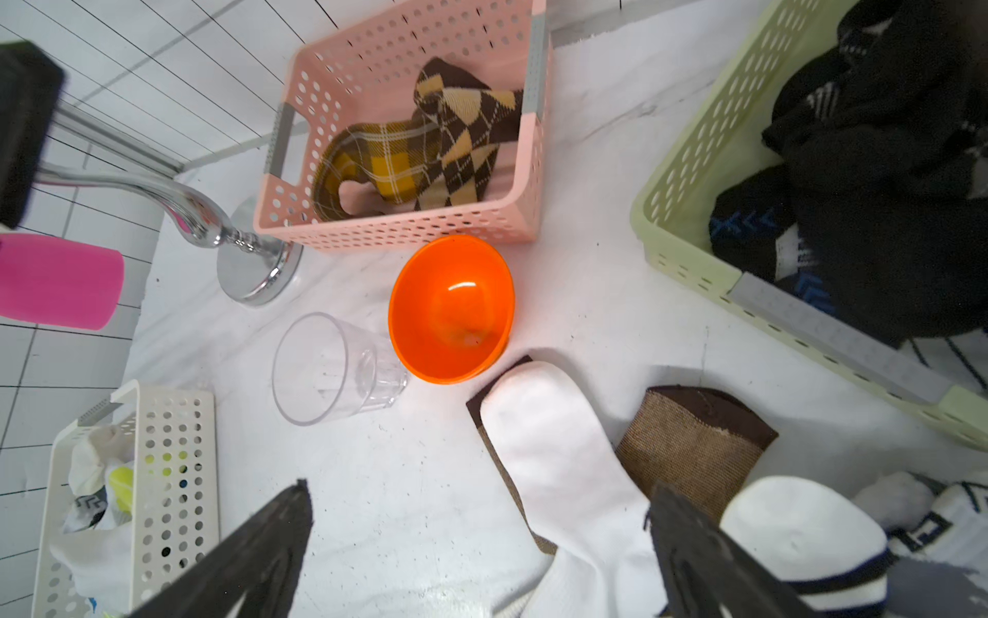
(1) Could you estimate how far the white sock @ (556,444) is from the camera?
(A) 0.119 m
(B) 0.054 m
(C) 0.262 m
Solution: C
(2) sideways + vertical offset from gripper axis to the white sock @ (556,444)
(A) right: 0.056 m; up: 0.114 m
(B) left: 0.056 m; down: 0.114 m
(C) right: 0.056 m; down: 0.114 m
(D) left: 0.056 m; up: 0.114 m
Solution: C
